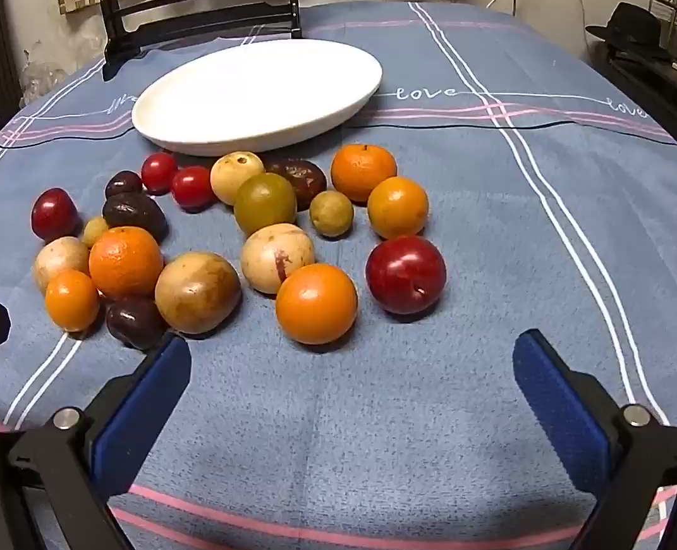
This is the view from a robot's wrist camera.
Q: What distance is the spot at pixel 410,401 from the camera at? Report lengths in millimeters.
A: Looks like 162mm.
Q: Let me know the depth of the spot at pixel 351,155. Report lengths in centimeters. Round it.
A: About 24cm.
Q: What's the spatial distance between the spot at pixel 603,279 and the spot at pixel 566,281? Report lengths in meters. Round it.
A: My estimate is 0.03m.
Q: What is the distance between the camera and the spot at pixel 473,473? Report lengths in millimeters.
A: 135mm, roughly.
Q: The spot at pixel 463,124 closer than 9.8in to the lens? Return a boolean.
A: false
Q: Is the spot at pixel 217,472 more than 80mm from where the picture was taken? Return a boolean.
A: true
